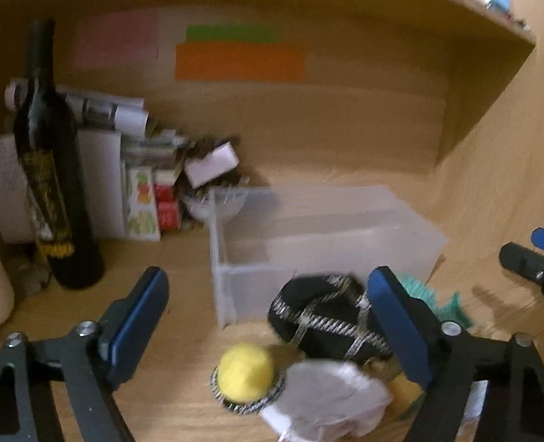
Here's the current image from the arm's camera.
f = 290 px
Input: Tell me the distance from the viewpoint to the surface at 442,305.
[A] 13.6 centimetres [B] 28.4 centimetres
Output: B
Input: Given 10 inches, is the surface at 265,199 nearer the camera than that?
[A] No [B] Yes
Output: A
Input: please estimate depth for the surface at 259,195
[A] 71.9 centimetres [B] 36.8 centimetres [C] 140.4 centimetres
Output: B
